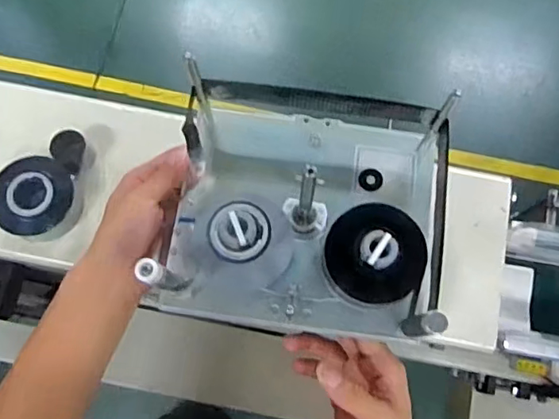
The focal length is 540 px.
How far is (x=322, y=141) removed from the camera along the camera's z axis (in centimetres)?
46.8

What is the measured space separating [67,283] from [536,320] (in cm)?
54.8

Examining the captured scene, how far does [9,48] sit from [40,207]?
2108 mm

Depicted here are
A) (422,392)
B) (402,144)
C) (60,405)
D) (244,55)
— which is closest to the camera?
(60,405)

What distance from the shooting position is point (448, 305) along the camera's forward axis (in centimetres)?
50.4

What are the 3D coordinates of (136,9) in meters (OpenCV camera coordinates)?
(-0.550, -0.773, 2.105)

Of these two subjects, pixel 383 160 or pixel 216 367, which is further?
pixel 216 367

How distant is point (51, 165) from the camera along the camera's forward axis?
516 millimetres

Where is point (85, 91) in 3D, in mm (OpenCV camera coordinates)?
(-652, -397, 1837)

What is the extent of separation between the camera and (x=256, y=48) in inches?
82.39

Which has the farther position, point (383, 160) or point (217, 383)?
point (217, 383)

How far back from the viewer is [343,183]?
455mm

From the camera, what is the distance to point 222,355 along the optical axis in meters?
0.77

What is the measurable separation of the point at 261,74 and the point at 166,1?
452 mm

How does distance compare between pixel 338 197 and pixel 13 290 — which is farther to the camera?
pixel 13 290

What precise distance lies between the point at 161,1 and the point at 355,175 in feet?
6.14

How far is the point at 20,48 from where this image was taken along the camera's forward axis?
2.30 metres

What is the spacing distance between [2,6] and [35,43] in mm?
206

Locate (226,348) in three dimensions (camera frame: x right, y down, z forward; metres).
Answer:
(-0.075, 0.198, 0.768)

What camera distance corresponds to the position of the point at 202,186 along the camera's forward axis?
0.46 meters

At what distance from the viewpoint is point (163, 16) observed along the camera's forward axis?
210.4cm

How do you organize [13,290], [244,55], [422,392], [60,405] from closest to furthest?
[60,405] < [13,290] < [422,392] < [244,55]

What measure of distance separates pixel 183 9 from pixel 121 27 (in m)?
0.26
